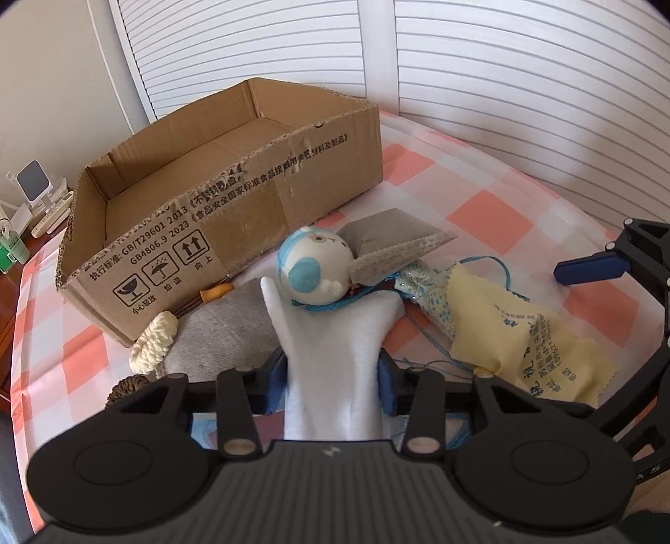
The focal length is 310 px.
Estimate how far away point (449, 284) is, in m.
0.161
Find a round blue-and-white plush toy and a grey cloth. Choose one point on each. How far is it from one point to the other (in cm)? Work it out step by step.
Round blue-and-white plush toy: at (315, 259), depth ≈ 16.5 cm
Grey cloth: at (387, 240), depth ≈ 17.8 cm
Difference in the image plane ≈ 4.3 cm
Depth difference = 17.8 - 16.5 = 1.3 cm
Straight-line distance = sqrt(difference in the image plane^2 + depth difference^2) = sqrt(4.3^2 + 1.3^2) = 4.5 cm
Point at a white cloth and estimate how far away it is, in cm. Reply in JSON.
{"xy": [331, 348], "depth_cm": 14.3}
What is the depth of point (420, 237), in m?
0.175
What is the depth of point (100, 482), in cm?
3.8
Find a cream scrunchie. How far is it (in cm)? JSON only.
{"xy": [157, 339], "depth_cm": 16.9}
